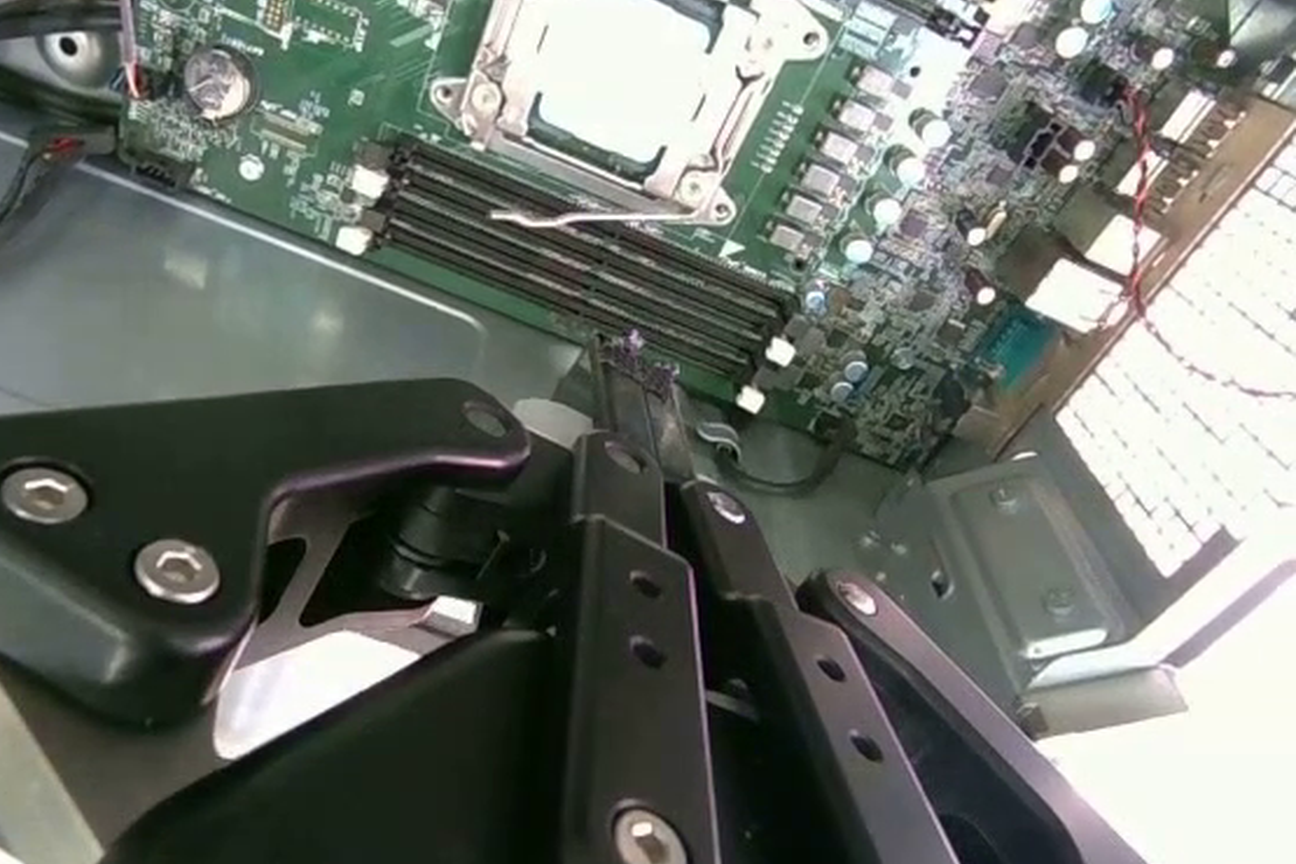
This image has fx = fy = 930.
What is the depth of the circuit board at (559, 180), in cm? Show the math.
Real size ≈ 29.3 cm
Edge pixels: (169, 180), (1103, 180)
Size in the image = 1103 - 169 = 934 px
Depth = focal length · real size / size in the image = 930 · 29.3 / 934 = 29.2 cm
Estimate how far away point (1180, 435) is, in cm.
23.5
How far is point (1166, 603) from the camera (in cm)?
20.8
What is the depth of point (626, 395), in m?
0.151
